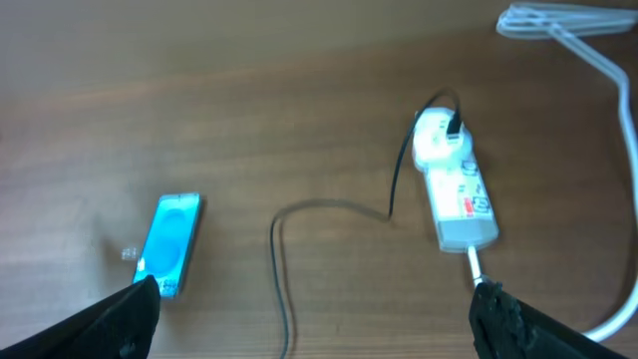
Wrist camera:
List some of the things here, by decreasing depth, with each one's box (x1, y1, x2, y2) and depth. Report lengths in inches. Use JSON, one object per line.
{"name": "white power cord", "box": [468, 3, 638, 342], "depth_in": 22.1}
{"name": "blue smartphone", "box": [133, 193, 201, 297], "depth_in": 17.1}
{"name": "white plug adapter", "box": [413, 108, 498, 253], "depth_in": 15.1}
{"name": "white power strip", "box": [413, 3, 638, 341], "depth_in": 15.1}

